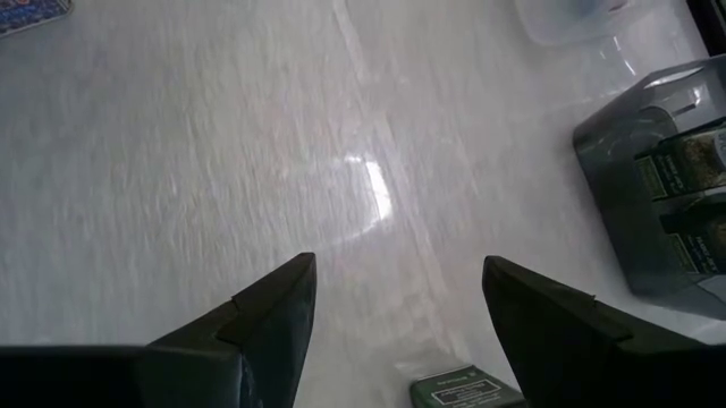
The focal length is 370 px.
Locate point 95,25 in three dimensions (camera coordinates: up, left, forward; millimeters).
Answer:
(145, 218, 291)

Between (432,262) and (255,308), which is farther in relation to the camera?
(432,262)

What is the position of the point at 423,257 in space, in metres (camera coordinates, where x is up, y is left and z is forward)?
(-0.043, -0.047, 0.303)

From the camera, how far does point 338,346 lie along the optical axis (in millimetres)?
278

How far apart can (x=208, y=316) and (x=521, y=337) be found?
6.9 centimetres

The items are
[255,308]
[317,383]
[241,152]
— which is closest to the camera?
[255,308]

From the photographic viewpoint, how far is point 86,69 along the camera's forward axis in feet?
0.928

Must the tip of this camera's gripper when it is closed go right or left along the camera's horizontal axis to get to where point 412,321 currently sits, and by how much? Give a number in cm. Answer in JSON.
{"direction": "right", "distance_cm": 2.6}

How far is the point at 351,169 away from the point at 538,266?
7.28 inches

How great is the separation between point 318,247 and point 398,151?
0.108 meters

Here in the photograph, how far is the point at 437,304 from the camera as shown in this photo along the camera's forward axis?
298 millimetres

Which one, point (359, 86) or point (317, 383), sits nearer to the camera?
point (317, 383)

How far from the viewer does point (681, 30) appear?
1.326 feet

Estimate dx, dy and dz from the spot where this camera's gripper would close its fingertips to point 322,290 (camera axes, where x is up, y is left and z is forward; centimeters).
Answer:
(-4.7, 4.5, 17.5)

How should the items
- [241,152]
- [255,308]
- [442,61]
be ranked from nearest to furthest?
[255,308]
[241,152]
[442,61]

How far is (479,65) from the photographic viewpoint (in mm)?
349

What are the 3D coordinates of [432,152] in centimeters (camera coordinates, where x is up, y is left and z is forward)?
(4.8, -5.8, 32.3)

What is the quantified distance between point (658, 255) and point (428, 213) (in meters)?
0.191

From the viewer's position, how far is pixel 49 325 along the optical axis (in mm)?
247

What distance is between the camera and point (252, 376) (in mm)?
63

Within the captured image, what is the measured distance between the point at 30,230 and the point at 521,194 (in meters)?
0.386

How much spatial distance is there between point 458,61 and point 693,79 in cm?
20.5

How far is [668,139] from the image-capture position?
28.5 centimetres

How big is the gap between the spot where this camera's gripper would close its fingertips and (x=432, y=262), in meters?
0.202

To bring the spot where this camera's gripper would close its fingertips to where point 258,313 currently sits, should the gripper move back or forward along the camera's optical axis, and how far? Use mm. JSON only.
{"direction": "back", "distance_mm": 41}

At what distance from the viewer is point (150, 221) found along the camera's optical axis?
0.271m

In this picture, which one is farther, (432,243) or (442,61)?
(442,61)
